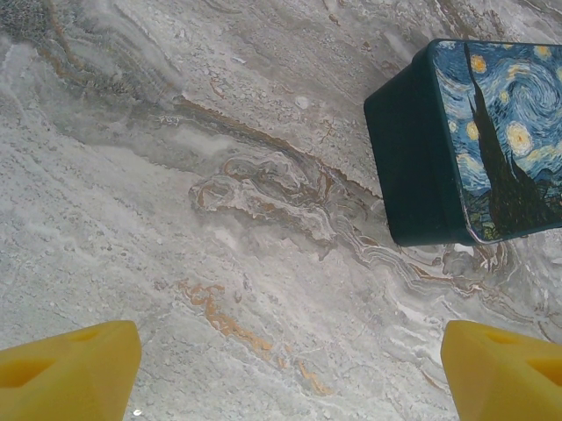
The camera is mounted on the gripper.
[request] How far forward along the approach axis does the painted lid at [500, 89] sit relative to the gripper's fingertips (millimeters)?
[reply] 167 millimetres
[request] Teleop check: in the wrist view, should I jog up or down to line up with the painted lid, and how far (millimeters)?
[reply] 47 millimetres up
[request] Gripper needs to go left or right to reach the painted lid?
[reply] right
